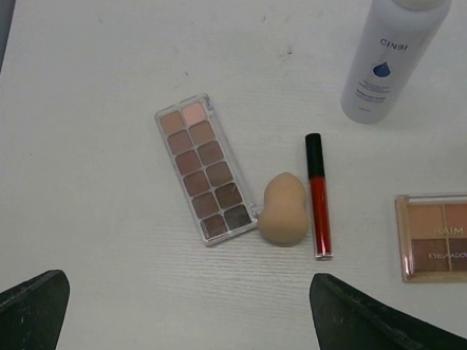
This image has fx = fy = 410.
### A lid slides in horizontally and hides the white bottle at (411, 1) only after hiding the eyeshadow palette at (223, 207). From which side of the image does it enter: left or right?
Left.

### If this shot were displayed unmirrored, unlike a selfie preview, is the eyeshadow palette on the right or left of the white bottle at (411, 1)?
Left.

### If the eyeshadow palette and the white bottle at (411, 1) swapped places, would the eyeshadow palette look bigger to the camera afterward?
Yes.

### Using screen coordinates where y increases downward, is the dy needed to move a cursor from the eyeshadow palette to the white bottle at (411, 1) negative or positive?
Negative.

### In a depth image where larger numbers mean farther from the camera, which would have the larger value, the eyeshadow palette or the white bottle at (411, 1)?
The eyeshadow palette.

